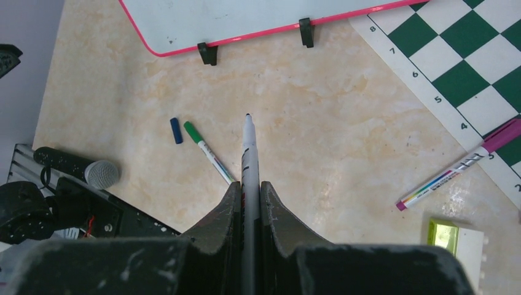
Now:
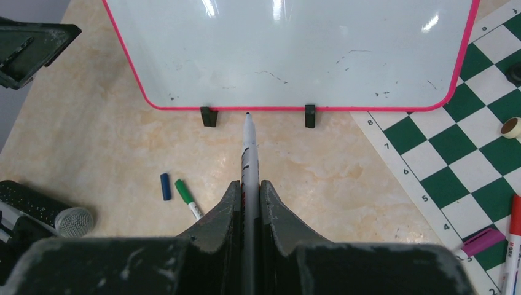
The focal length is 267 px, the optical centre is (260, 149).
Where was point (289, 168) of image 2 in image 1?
[292, 93]
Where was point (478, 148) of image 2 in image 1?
[500, 33]
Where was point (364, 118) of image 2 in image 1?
[366, 26]
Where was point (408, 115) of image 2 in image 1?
[415, 11]
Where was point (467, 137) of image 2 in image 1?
[487, 22]
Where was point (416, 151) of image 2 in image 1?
[426, 50]
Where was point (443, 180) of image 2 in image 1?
[459, 76]
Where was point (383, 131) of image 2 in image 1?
[388, 35]
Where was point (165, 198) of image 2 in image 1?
[177, 141]
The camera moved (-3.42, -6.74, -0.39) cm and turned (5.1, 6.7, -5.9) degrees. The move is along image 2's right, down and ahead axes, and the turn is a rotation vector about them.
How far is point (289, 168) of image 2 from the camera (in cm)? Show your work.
Same point in image 1: (292, 93)
Lens distortion: small
Without the rotation = (292, 93) rotated by (-5.1, -6.7, 5.9) degrees = (265, 120)
Parallax in y = 120 - 168 = -48 px
Pixels from centre = 120 - 149 = -29 px
Depth = (focal length * move down - pixels from centre * move ahead) / parallax = (267 * (-6.74) - (-29) * (-0.39)) / (-48) = (-1799.58 - 11.31) / (-48) = -1810.89 / (-48) = 37.7 cm
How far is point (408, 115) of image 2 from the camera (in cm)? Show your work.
Same point in image 1: (415, 11)
Lens distortion: small
Without the rotation = (415, 11) rotated by (-5.1, -6.7, 5.9) degrees = (382, 60)
Parallax in y = 60 - 115 = -55 px
Pixels from centre = 60 - 149 = -89 px
Depth = (focal length * move down - pixels from centre * move ahead) / parallax = (267 * (-6.74) - (-89) * (-0.39)) / (-55) = (-1799.58 - 34.71) / (-55) = -1834.29 / (-55) = 33.4 cm
